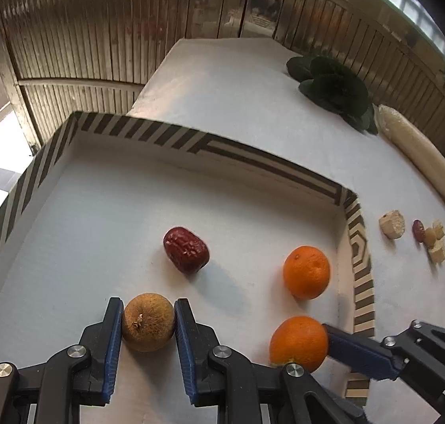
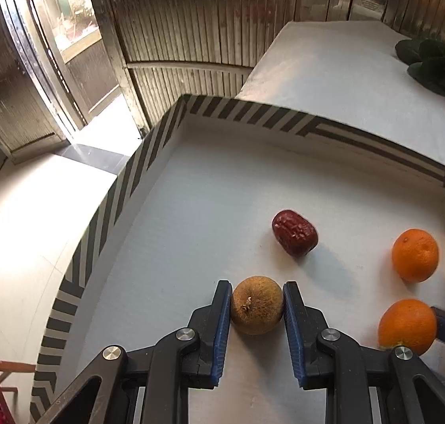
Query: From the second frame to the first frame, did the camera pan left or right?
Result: Right
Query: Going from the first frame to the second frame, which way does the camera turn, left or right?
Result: Left
